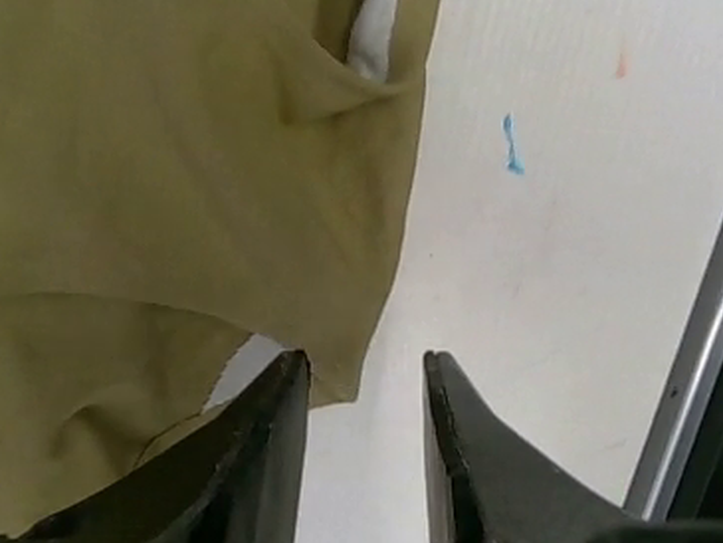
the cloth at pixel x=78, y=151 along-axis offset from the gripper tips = 1.2 inches
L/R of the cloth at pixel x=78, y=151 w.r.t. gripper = Left
